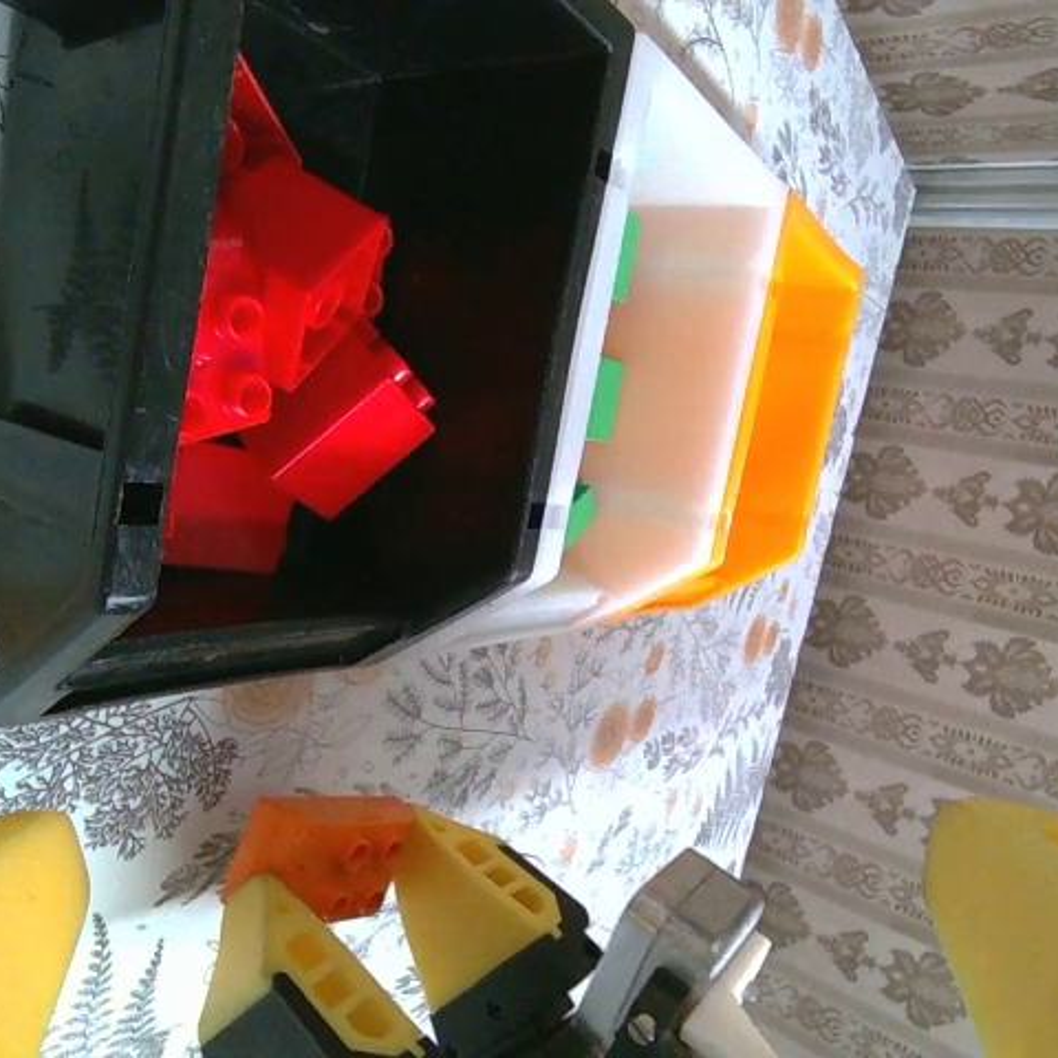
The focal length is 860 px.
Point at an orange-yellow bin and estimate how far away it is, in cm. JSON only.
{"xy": [816, 287], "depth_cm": 38.9}
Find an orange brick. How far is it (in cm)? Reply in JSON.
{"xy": [331, 847], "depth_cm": 24.7}
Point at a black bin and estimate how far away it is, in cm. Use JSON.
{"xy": [463, 115], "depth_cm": 22.0}
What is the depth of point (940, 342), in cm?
75.9
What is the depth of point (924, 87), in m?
0.613
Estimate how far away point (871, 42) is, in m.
0.572
